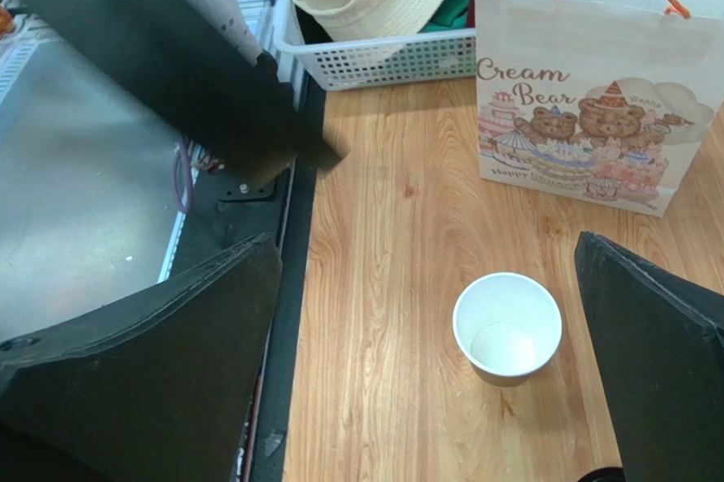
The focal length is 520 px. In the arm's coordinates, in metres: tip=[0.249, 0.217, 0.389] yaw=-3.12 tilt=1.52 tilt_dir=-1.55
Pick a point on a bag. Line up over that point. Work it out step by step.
Bag: at (606, 70)
Where the gripper would land: (447, 466)
Gap right in the picture: about 0.141 m
Gap up in the picture: about 0.256 m
Picture right, in the arm's axes = (cos(yaw), sin(yaw)) = (cos(-3.12), sin(-3.12)) = (-1.000, -0.022)
Picture up, in the arm's axes = (-sin(yaw), cos(yaw)) = (0.022, -1.000)
Move = gap right * picture right + gap up * picture up = 0.141 * (-1.000, -0.022) + 0.256 * (0.022, -1.000) = (-0.135, -0.259) m
Goal = tip + move = (0.249, 0.217) + (-0.135, -0.259) = (0.114, -0.042) m
Length of the move = sqrt((-0.135)^2 + (-0.259)^2) = 0.292 m
Lined up before moving (within 0.02 m)? 0.292 >= 0.02, so no
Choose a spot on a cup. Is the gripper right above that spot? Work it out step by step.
Cup: at (505, 310)
Where the gripper would land: (447, 466)
Gap right in the picture: about 0.059 m
Gap up in the picture: about 0.127 m
Picture right, in the arm's axes = (cos(yaw), sin(yaw)) = (cos(-3.12), sin(-3.12)) = (-1.000, -0.022)
Picture up, in the arm's axes = (-sin(yaw), cos(yaw)) = (0.022, -1.000)
Move = gap right * picture right + gap up * picture up = 0.059 * (-1.000, -0.022) + 0.127 * (0.022, -1.000) = (-0.056, -0.128) m
Goal = tip + move = (0.249, 0.217) + (-0.056, -0.128) = (0.193, 0.089) m
Length of the move = sqrt((-0.056)^2 + (-0.128)^2) = 0.140 m
Lined up (within 0.02 m)? 0.140 >= 0.02, so no
